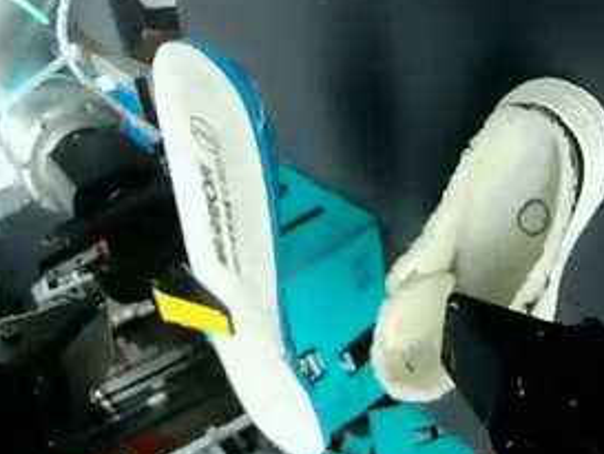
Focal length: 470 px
depth to the shoe located at 505,231: 297mm
depth to the insole located at 228,240: 174mm
point 231,116 camera range: 126mm
point 582,220 distance to camera: 226mm
the shoe located at 505,231 distance from point 582,220: 73mm
point 58,388 depth from viewpoint: 86mm
